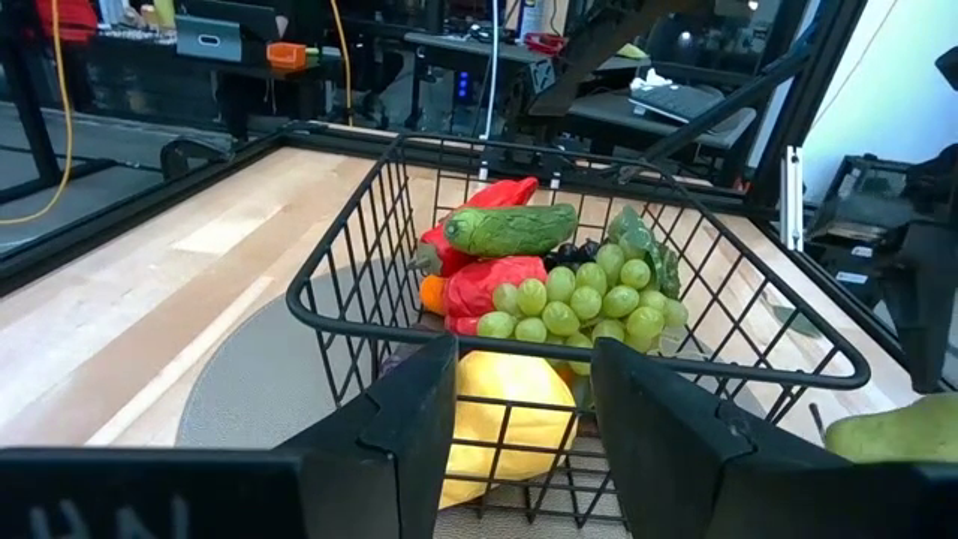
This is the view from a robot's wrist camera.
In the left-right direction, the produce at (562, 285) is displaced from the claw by 3.7 centimetres right.
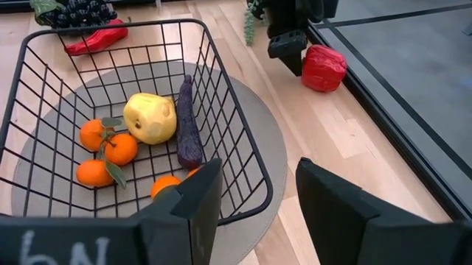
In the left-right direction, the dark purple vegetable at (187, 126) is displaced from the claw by 8.1 centimetres left.
